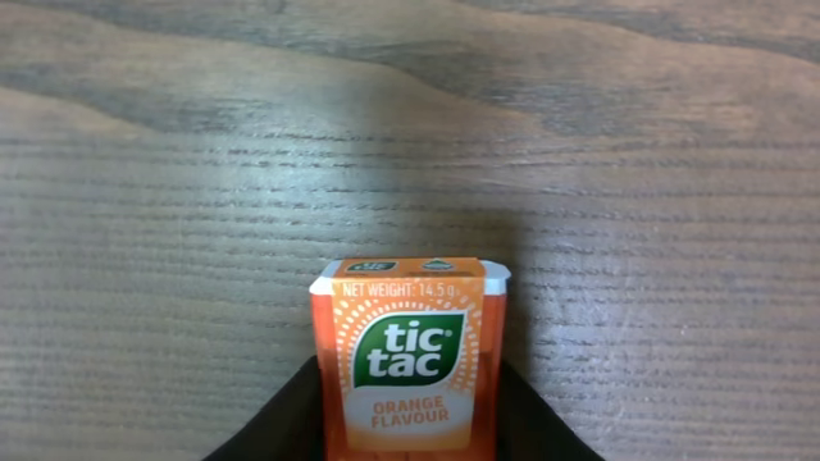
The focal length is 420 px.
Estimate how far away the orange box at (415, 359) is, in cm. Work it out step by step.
Actual size ≈ 3.4 cm
Edges: (319, 359), (500, 359)
Size in pixels = 500 - 319 = 181 px
Distance from the camera = focal length · actual size / size in pixels = 420 · 3.4 / 181 = 7.9 cm
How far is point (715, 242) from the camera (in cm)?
9.0
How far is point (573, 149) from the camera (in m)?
0.088
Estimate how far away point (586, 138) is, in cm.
8.7
